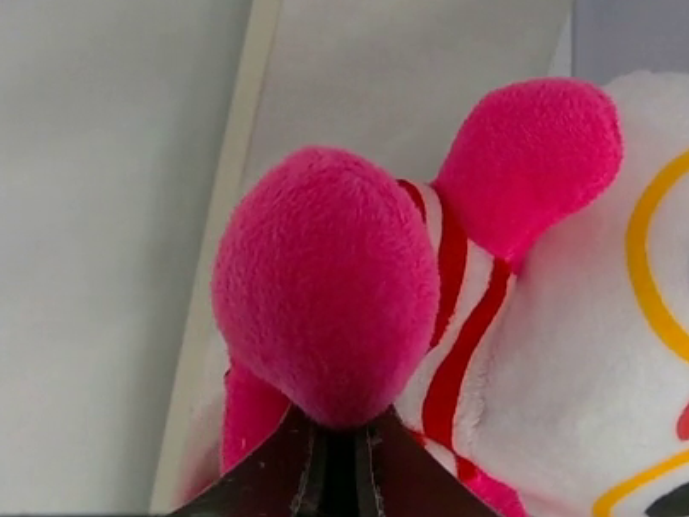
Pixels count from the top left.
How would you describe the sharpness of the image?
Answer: The image is somewhat soft, with fine detail only moderately clear.
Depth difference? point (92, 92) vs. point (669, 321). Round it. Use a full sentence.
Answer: Relative to the camera, point (92, 92) is deeper than point (669, 321) by 13 cm.
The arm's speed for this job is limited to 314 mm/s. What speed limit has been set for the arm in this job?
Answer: 314 mm/s
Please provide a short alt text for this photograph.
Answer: A plush toy with rounded limbs lies on its side against a pale surface, seen from close above a gripper.
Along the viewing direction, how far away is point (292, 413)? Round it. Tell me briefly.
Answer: The scene depth at point (292, 413) is 12 cm.
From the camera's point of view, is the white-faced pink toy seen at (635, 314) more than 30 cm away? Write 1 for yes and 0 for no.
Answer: 0
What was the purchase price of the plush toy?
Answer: The price of the plush toy cannot be determined from the photograph.
